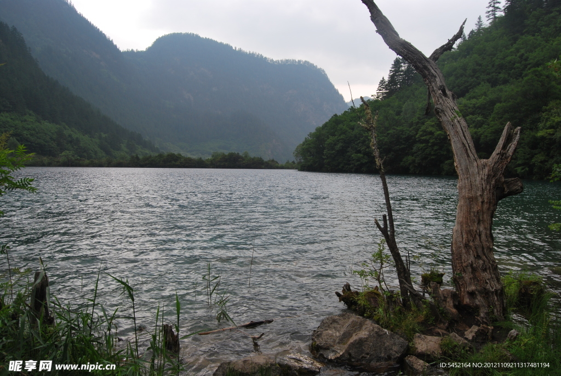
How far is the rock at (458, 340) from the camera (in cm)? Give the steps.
Edges: (450, 333), (468, 347)
Real span ≈ 40.7 cm
Span in the image = sqrt((468 - 450)^2 + (347 - 333)^2) = 23 px
Focal length ≈ 320 px
Distance from the camera = focal length * real span / span in the image = 320 * 40.7 / 23 = 566.3 cm
